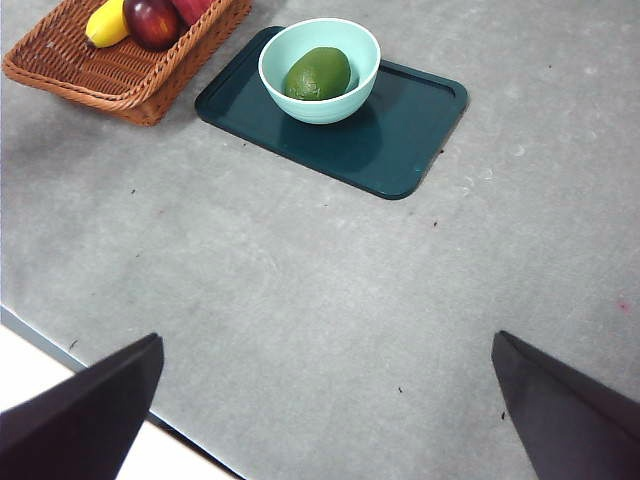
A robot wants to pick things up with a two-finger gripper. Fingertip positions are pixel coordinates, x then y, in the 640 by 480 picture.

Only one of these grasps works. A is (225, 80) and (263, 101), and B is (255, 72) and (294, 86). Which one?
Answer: B

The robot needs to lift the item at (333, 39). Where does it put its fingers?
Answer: [[255, 91], [294, 85]]

